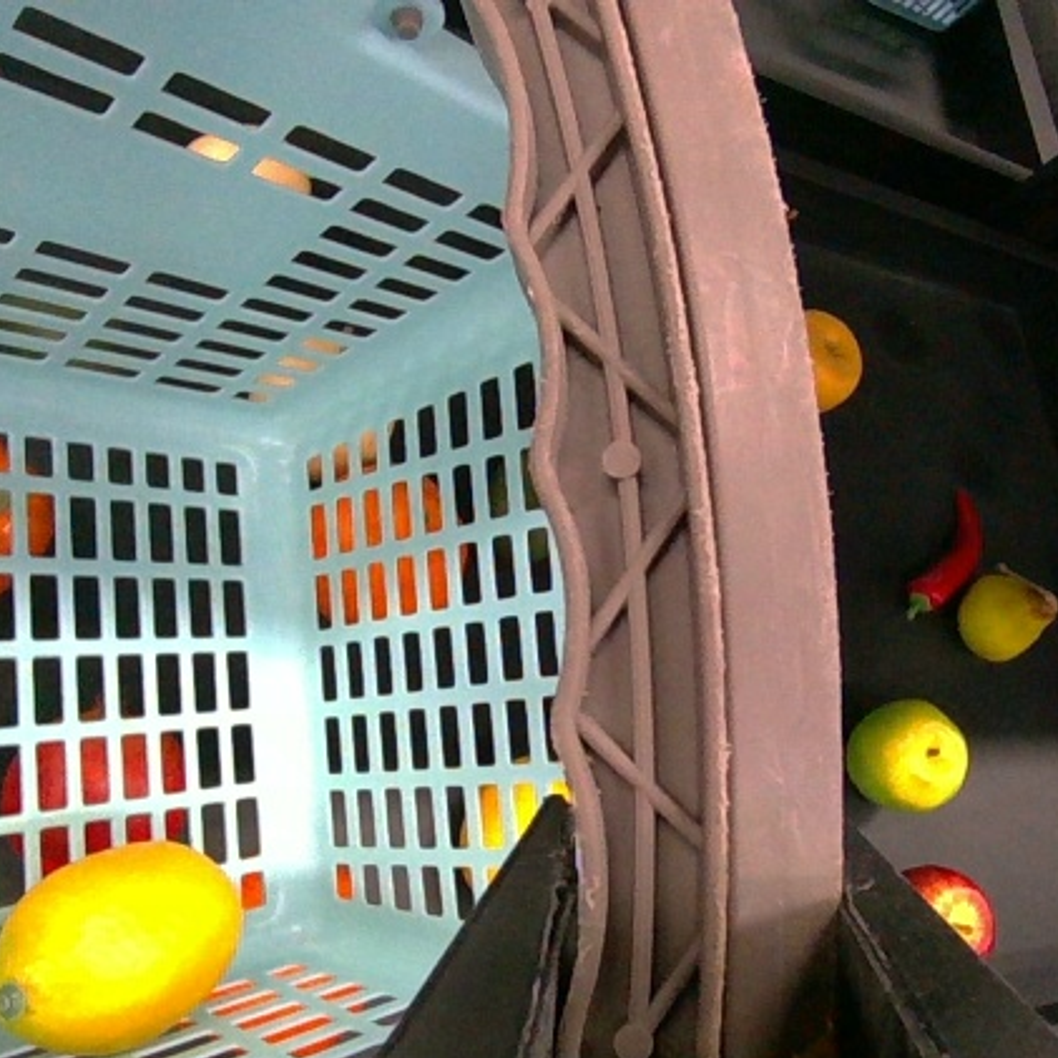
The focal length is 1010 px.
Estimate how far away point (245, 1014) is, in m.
0.30
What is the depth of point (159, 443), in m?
0.35
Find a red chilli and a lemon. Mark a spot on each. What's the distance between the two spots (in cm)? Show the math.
Red chilli: at (953, 571), depth ≈ 84.1 cm
Lemon: at (121, 941), depth ≈ 27.5 cm
Gap across the image ≈ 44.9 cm
Depth gap = 84.1 - 27.5 = 56.6 cm
Straight-line distance = sqrt(gap across the image^2 + depth gap^2) = sqrt(44.9^2 + 56.6^2) = 72.2 cm
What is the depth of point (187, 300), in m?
0.28
